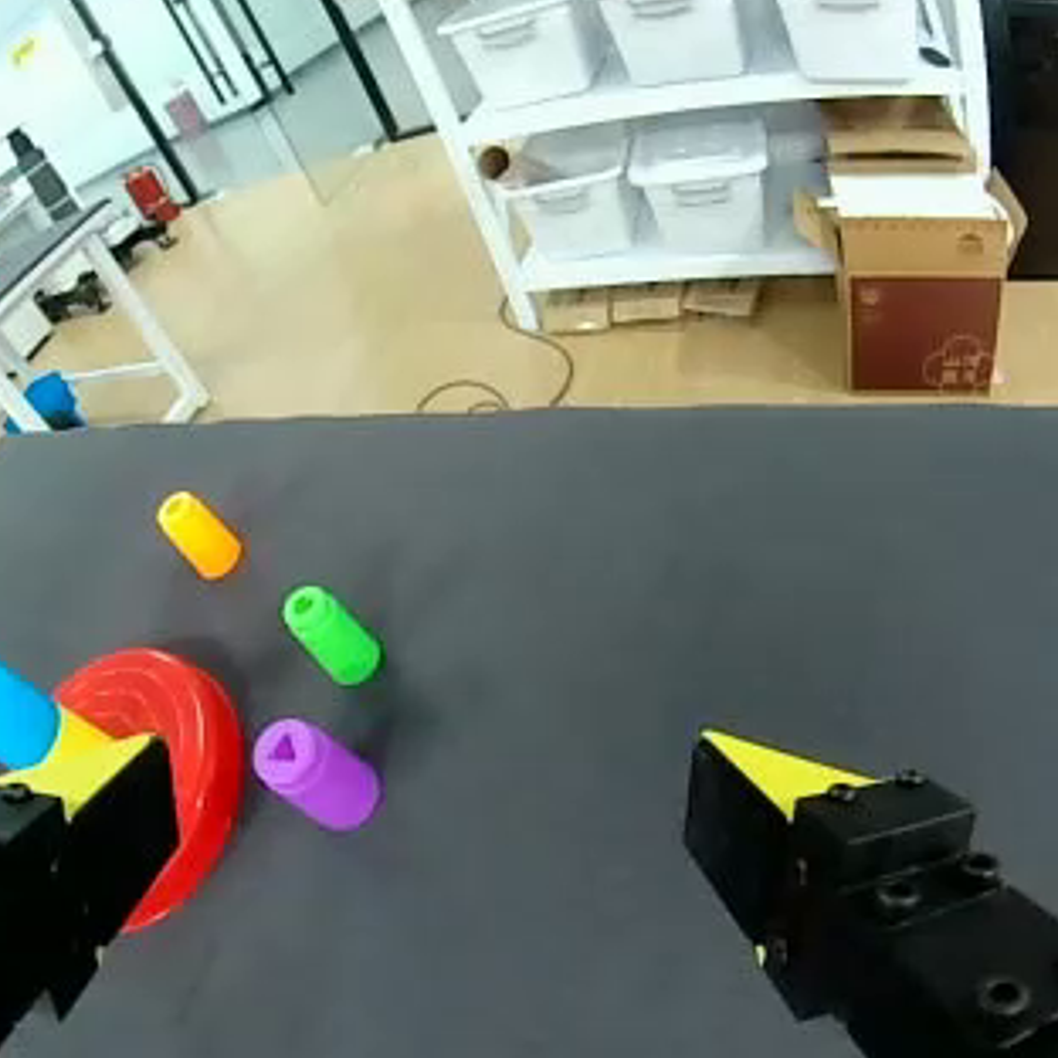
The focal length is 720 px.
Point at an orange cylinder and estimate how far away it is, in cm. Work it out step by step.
Position in the image: (191, 527)
Edges: (166, 501), (233, 569)
Size in pixels = sqrt((233 - 166)^2 + (569 - 501)^2) = 95 px
True size ≈ 6.1 cm
Distance from the camera = focal length * true size / size in pixels = 720 * 6.1 / 95 = 46.2 cm
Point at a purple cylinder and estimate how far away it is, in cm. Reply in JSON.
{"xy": [303, 764], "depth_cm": 27.0}
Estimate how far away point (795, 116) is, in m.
1.418
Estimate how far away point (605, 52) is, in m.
1.387
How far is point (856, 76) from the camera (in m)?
1.016
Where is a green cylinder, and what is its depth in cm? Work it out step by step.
Position in the image: (327, 629)
Edges: (289, 595), (371, 676)
Size in pixels = sqrt((371 - 289)^2 + (676 - 595)^2) = 115 px
True size ≈ 5.8 cm
Distance from the camera = focal length * true size / size in pixels = 720 * 5.8 / 115 = 36.3 cm
